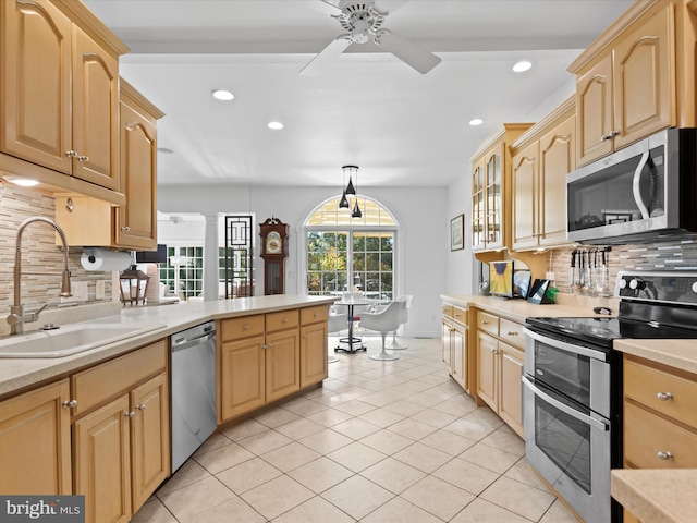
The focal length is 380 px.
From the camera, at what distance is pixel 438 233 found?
21.4 ft

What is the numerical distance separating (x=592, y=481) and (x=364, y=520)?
97 cm

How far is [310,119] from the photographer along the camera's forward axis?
3.63m

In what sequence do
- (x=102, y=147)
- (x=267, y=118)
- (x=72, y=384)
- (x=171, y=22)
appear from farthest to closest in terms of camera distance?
(x=267, y=118), (x=171, y=22), (x=102, y=147), (x=72, y=384)

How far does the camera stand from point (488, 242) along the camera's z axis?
361cm

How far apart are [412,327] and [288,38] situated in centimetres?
501

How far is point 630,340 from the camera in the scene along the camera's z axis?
144 centimetres

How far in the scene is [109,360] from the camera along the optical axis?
1467 mm

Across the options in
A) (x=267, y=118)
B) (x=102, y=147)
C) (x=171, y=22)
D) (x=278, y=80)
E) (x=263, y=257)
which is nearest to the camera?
(x=102, y=147)

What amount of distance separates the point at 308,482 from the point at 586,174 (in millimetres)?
2205

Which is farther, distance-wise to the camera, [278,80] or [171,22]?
[278,80]

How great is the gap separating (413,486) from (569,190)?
1.86m

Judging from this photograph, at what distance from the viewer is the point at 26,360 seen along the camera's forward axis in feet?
3.99

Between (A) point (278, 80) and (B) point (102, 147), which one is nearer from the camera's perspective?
(B) point (102, 147)

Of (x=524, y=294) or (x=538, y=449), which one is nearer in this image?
(x=538, y=449)

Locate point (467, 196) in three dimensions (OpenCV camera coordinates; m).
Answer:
(1.68, -0.91, 5.41)

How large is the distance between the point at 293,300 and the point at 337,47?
2.13m

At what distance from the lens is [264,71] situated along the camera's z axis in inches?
108

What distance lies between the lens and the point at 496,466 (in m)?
2.19

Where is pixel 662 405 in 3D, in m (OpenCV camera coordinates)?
(1.03, 0.47, 1.26)

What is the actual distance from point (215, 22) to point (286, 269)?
4.47m

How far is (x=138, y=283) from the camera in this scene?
18.3ft

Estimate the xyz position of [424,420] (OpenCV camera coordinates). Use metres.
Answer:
(0.57, 1.18, 2.88)
